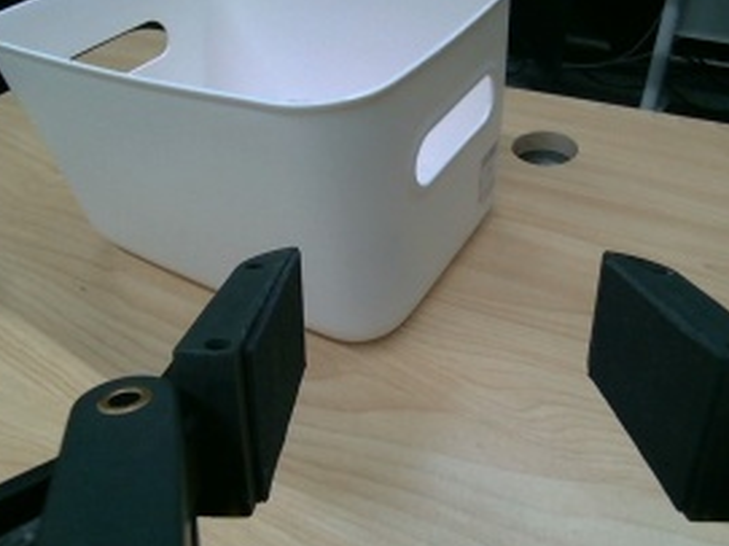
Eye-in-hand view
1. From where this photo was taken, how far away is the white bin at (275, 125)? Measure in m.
0.223 m
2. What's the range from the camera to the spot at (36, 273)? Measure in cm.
40.1 cm
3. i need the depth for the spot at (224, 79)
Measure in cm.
46.4 cm
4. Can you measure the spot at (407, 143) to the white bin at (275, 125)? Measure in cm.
5.4 cm
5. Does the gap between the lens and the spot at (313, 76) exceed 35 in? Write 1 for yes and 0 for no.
0
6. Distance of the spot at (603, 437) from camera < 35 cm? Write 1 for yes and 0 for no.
1
